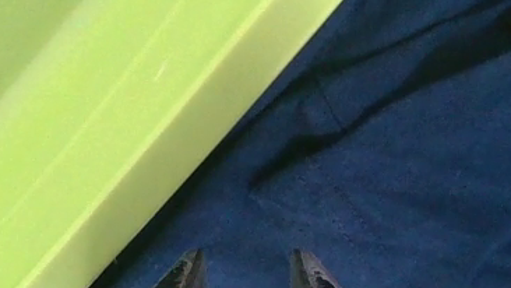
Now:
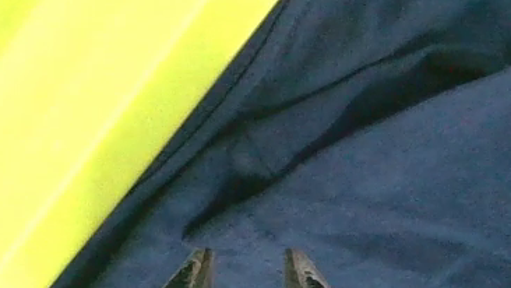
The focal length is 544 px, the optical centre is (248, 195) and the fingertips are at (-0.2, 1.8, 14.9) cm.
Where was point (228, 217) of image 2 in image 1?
[298, 169]
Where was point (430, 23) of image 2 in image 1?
out of view
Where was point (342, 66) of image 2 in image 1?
[418, 20]
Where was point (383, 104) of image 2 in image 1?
[456, 60]
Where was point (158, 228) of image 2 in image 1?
[225, 181]
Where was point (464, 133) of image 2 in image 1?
out of view
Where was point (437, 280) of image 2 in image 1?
[496, 245]
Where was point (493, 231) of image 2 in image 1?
out of view
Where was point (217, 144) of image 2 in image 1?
[288, 98]
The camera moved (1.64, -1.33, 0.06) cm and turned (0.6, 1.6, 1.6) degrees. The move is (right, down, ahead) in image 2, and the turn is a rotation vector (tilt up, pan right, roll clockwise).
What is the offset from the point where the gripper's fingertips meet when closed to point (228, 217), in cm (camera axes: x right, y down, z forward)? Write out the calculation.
Match in image 1: (298, 169)
Lens distortion: small
Corrected for the turn = (298, 169) rotated by (-0.6, -1.6, -1.6) degrees = (282, 174)
Parallax in x = 282 - 228 = 54 px
Pixels from centre = 282 - 248 = 34 px
Depth = (focal length * move right - pixels from centre * move ahead) / parallax = (544 * 1.64 - 34 * 0.06) / 54 = (892.16 - 2.04) / 54 = 890.12 / 54 = 16.5 cm
Right of the camera = (x - centre x) * depth / focal length = (228 - 248) * 16.5 / 544 = -0.6 cm
Down from the camera = (y - centre y) * depth / focal length = (217 - 195) * 16.5 / 544 = 0.7 cm
Offset = (right, down, depth) - fingertips = (-0.6, 0.7, 16.5) - (-0.2, 1.8, 14.9) = (-0.4, -1.1, 1.6) cm
Is that point where the fingertips would close? no
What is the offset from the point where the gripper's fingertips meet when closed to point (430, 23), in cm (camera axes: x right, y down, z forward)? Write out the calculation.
Match in image 1: out of view, so can't triangulate
Depth ~ 16.1 cm
Right of the camera = (x - centre x) * depth / focal length = (430 - 248) * 16.1 / 544 = 5.4 cm
Down from the camera = (y - centre y) * depth / focal length = (23 - 195) * 16.1 / 544 = -5.1 cm
Offset = (right, down, depth) - fingertips = (5.4, -5.1, 16.1) - (-0.2, 1.8, 14.9) = (5.6, -6.9, 1.2) cm
Is that point where the fingertips would close? no
